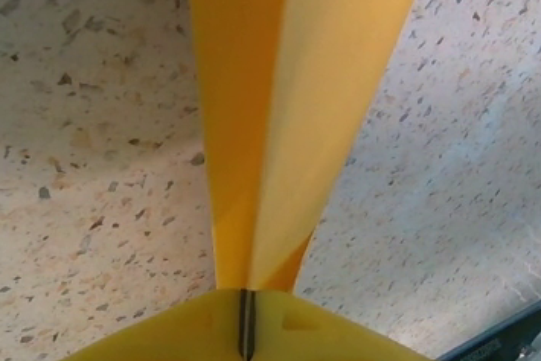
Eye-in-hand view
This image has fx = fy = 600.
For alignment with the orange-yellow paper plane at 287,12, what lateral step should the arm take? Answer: Right 0.6 centimetres.
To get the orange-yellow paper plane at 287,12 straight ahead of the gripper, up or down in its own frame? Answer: Up.
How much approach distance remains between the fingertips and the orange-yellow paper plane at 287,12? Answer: Approx. 2.2 centimetres.
